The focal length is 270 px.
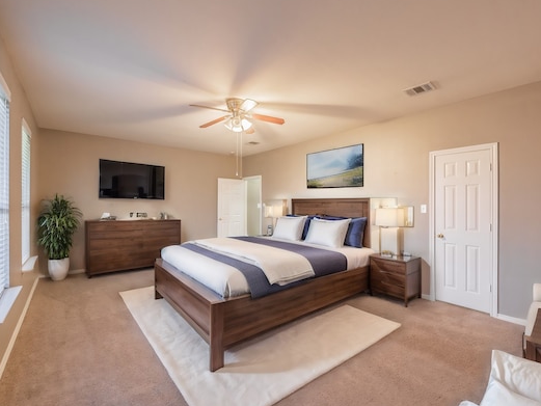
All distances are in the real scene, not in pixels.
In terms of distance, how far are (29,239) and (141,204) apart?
197 centimetres

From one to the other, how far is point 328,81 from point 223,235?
499cm

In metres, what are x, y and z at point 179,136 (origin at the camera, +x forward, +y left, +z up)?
(5.17, 1.70, 1.25)

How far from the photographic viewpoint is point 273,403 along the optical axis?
1.76 m

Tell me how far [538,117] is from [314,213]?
3.28 metres

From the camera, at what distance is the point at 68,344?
8.42 ft

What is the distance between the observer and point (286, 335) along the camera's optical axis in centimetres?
265

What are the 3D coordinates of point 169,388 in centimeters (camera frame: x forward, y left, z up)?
(193, 71, -132)

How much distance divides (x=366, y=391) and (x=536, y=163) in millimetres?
2913

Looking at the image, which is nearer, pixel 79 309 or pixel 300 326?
pixel 300 326

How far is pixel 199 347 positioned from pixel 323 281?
4.82 feet

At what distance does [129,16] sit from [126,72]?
0.89 m

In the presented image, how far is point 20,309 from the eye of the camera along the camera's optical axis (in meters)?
2.99

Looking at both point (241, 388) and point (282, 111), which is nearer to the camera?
point (241, 388)

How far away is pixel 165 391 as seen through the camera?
1.90 m

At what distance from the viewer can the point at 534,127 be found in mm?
2765

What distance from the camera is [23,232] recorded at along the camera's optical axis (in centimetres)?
355

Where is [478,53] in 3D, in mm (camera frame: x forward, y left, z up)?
(2254, -1784, 1280)

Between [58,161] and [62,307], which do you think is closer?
[62,307]

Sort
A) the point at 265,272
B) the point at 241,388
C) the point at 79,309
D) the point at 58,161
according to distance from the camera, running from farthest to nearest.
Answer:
the point at 58,161
the point at 79,309
the point at 265,272
the point at 241,388

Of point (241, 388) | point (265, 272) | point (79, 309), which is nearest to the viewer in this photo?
point (241, 388)

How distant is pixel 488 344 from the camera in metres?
2.43

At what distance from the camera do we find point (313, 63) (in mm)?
2476
